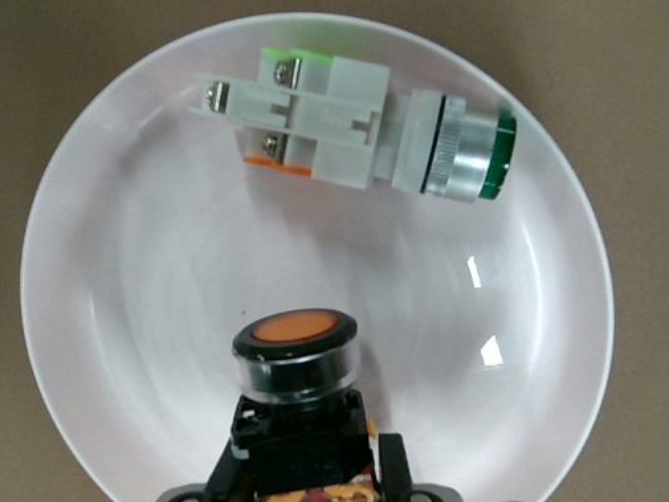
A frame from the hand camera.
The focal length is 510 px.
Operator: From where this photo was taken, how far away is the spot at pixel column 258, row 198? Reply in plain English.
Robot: The range from the camera to the spot at pixel column 258, row 198 is 169 millimetres.
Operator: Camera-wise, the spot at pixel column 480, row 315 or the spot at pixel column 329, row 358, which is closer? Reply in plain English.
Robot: Of the spot at pixel column 480, row 315 and the spot at pixel column 329, row 358, the camera is closer to the spot at pixel column 329, row 358.
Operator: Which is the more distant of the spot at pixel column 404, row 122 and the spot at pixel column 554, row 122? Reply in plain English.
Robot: Of the spot at pixel column 404, row 122 and the spot at pixel column 554, row 122, the camera is farther from the spot at pixel column 554, row 122.
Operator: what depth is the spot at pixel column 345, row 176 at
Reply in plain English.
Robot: The camera is separated from the spot at pixel column 345, row 176 by 131 millimetres.
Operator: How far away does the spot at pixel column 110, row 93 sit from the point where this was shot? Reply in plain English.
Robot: The depth of the spot at pixel column 110, row 93 is 153 millimetres.
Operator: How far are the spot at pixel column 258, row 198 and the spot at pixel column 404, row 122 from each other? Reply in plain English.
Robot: The direct distance between the spot at pixel column 258, row 198 and the spot at pixel column 404, row 122 works out to 59 millimetres.
